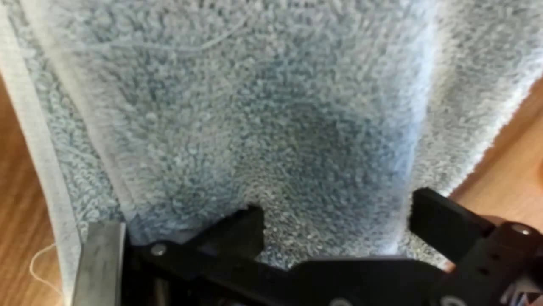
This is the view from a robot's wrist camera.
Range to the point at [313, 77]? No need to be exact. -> 11 cm
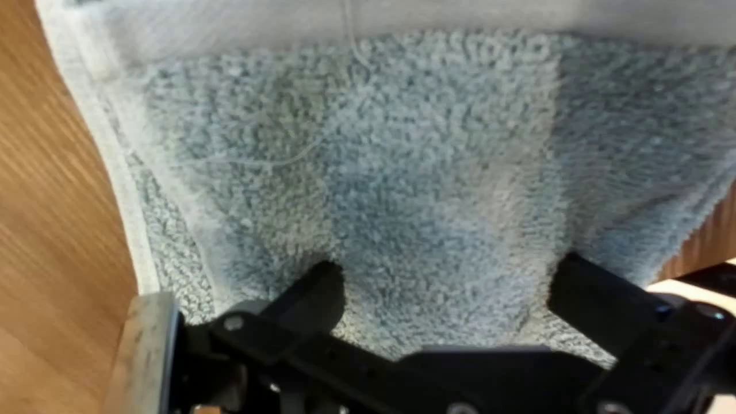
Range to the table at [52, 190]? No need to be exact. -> 13 cm
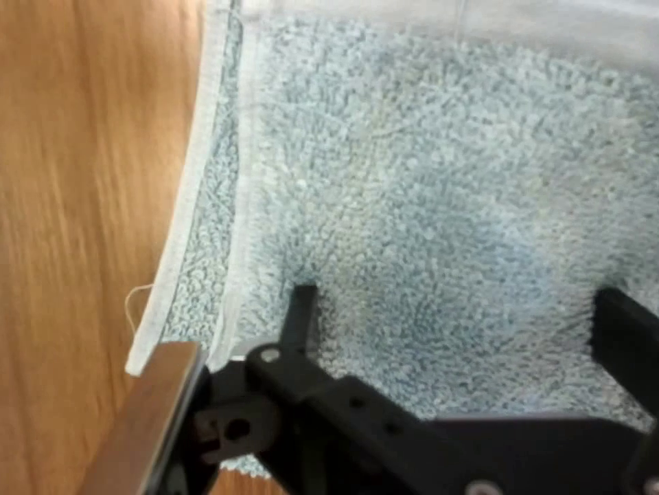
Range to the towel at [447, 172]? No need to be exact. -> 15 cm
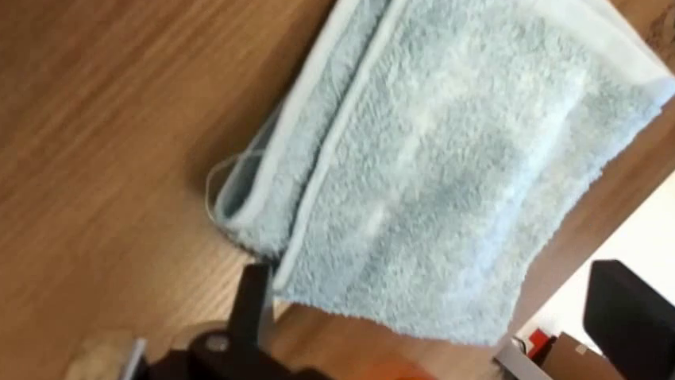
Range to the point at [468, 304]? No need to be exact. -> 30 cm
